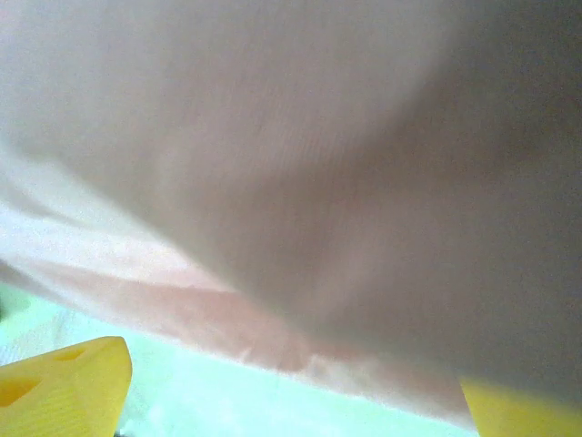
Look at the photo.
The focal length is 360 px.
The surface at (55, 179) vs the surface at (526, 81), which is nearer the lens?
The surface at (526, 81).
How far is the surface at (476, 95) from me, looking through this camera? No need to be exact.
About 0.09 m.
So how far is the surface at (523, 154) from the surface at (328, 231)? No need to be exact.
I get 0.06 m.
